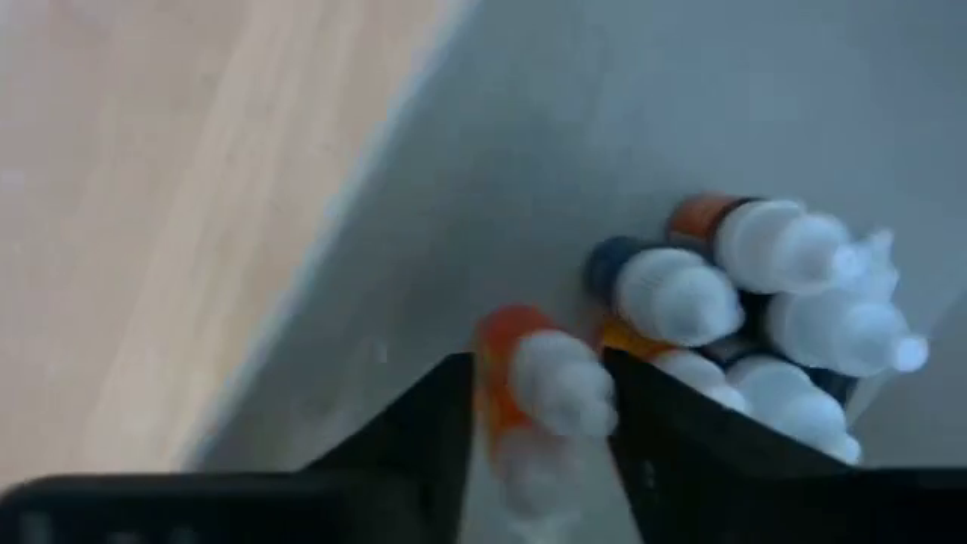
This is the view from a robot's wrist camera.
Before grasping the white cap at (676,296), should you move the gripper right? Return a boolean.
true
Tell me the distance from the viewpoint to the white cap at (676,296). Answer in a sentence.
Seen from the camera, the white cap at (676,296) lies at a depth of 0.093 metres.
